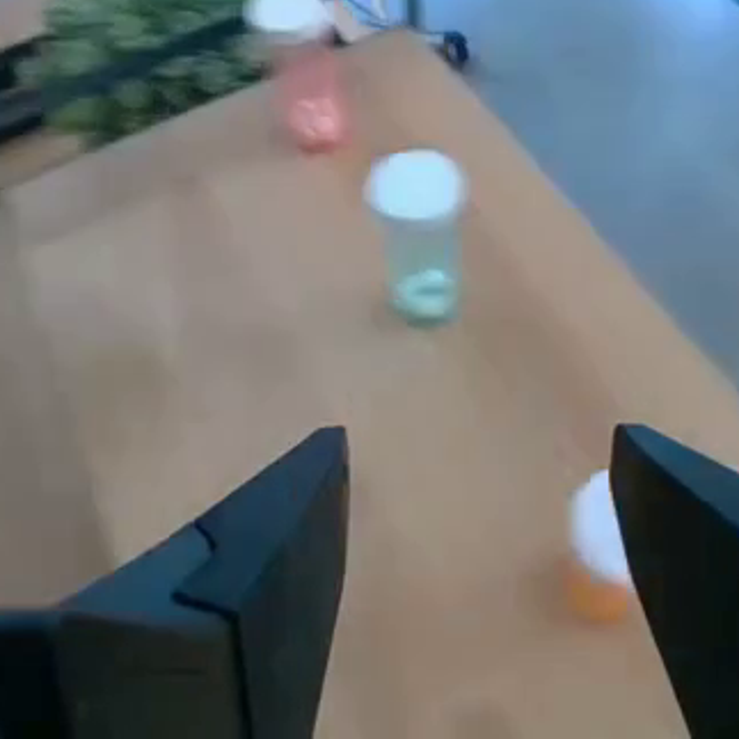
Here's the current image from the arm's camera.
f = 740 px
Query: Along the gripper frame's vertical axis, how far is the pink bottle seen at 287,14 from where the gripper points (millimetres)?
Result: up 68
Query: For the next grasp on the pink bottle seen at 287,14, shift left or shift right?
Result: left
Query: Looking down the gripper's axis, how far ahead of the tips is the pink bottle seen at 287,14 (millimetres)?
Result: 187
